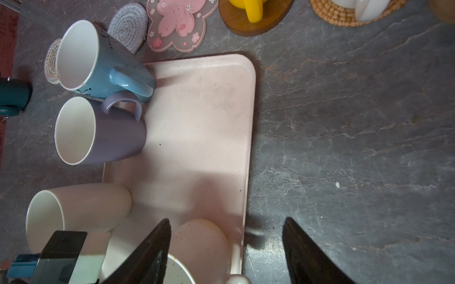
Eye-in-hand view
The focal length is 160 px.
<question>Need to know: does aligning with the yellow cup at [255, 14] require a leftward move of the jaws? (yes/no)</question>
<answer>No</answer>
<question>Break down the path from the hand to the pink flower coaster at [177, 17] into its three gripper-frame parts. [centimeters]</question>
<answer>Left: 8.4cm; up: 14.1cm; forward: 27.4cm</answer>
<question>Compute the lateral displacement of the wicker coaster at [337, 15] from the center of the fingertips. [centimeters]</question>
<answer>Right: 13.5cm</answer>
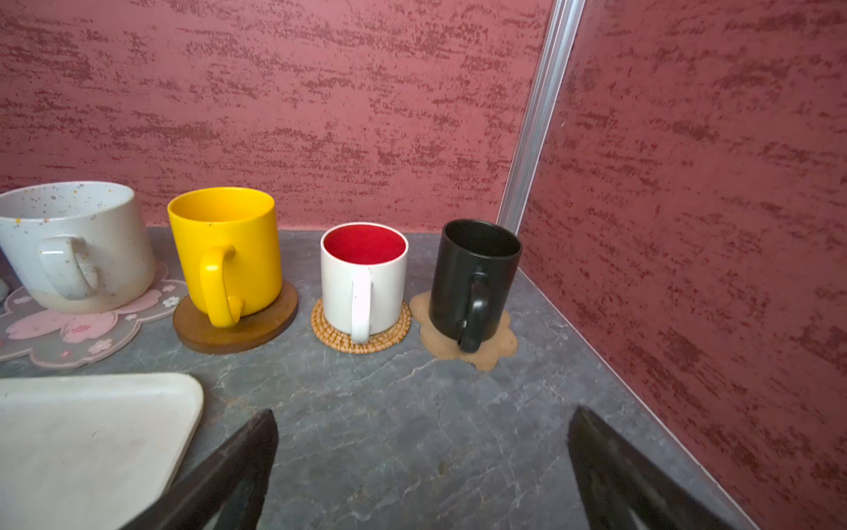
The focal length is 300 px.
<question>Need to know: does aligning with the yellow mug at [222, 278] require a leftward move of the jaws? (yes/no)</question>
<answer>Yes</answer>
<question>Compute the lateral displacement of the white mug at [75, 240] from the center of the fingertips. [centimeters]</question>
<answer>Left: 27.9cm</answer>
